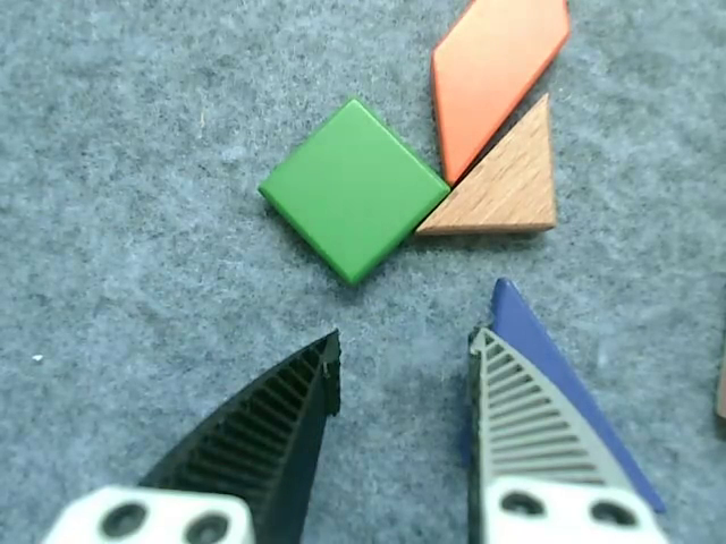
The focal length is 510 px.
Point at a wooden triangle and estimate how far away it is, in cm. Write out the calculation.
Pixel: (505, 183)
Opposite edges: (480, 162), (549, 228)
Size in the image = √((549 - 480)² + (228 - 162)²) = 95 px
Physical size ≈ 2.4 cm
Depth = focal length × physical size / size in the image = 510 × 2.4 / 95 = 12.9 cm
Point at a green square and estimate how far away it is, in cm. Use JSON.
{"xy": [354, 188], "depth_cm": 12.8}
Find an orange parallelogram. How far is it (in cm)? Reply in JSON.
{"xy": [498, 68], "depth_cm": 12.9}
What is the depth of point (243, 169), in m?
0.139
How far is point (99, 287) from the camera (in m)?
0.137
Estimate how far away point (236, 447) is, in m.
0.088
